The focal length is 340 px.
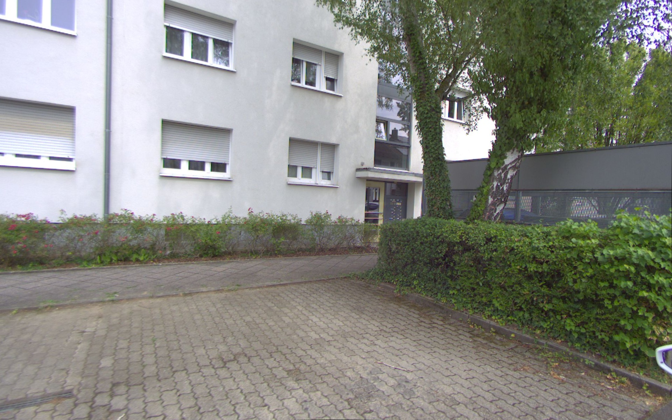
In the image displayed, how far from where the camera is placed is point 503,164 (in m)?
5.15

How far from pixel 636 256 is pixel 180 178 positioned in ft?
29.0

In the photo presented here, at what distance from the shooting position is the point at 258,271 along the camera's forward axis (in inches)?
266

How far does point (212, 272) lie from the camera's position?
664cm

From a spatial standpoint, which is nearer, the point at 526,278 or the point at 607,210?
the point at 526,278

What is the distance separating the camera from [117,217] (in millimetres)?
7266

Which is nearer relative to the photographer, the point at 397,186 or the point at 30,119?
the point at 30,119

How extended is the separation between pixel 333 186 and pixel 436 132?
524 cm

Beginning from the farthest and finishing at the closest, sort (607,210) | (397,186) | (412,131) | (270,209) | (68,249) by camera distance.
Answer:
(397,186)
(270,209)
(68,249)
(412,131)
(607,210)

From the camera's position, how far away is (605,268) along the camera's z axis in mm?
3352

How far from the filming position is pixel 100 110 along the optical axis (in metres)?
7.85

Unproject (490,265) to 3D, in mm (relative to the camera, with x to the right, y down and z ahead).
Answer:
(1946, 659, 4424)

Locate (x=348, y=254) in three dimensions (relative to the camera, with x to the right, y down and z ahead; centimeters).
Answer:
(26, 109, 925)

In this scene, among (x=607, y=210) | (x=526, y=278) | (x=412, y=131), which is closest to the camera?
(x=526, y=278)

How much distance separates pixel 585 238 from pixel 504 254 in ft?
2.80

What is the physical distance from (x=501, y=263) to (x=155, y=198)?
7831 mm

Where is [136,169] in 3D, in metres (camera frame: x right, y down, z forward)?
(-4.84, -0.98, 8.25)

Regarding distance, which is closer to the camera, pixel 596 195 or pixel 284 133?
pixel 596 195

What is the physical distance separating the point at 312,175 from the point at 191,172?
11.7 ft

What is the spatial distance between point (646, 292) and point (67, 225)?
28.7ft

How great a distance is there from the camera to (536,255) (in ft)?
12.9

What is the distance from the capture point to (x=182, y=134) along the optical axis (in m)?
8.97

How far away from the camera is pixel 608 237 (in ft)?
11.9
